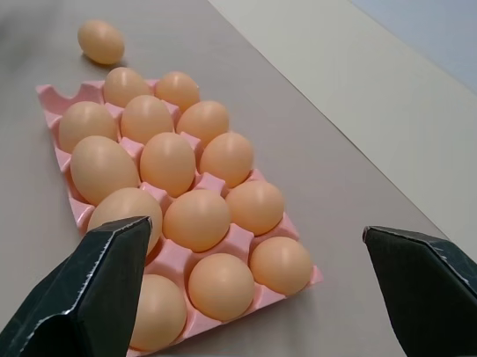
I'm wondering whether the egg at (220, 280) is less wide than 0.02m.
No.
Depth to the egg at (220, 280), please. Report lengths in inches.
7.7
